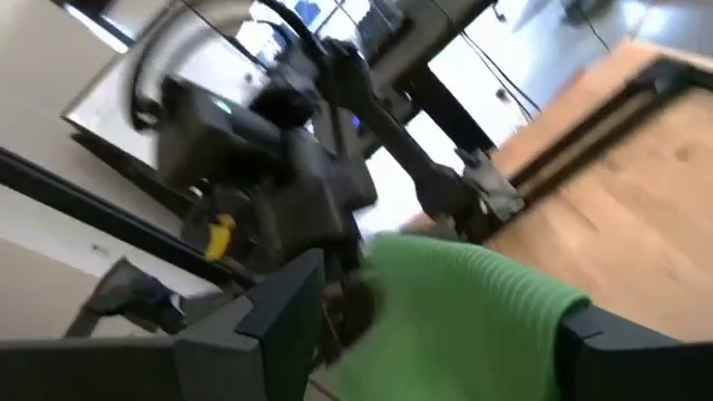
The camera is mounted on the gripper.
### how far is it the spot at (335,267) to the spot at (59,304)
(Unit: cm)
308.7cm

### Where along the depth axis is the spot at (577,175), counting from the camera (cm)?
58.1cm

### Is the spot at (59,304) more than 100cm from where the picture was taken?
yes

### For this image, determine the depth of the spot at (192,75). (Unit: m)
2.724m

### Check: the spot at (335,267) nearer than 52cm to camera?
yes

